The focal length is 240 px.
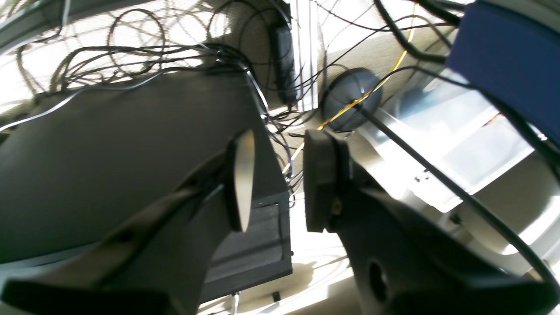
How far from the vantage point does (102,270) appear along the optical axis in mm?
48

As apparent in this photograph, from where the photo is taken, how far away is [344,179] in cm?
8.4

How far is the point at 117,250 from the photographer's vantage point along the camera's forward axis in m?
0.053
